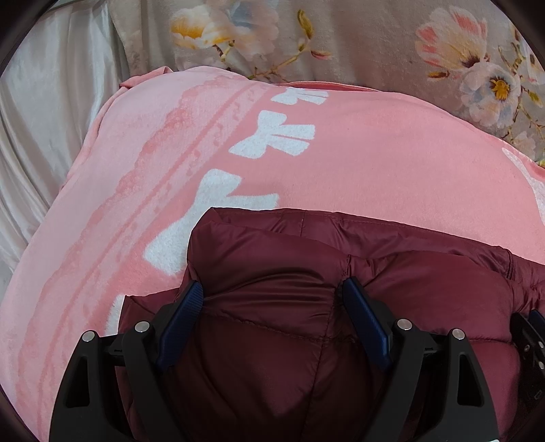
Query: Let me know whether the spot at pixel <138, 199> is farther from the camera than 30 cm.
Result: nope
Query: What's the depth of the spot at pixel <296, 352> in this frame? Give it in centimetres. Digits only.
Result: 9.3
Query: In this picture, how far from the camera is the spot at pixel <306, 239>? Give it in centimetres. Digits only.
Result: 12.1
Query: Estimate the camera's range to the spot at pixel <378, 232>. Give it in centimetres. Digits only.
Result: 12.3
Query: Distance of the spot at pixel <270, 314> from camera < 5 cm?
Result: nope
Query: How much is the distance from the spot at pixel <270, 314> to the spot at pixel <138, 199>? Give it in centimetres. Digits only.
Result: 19.8
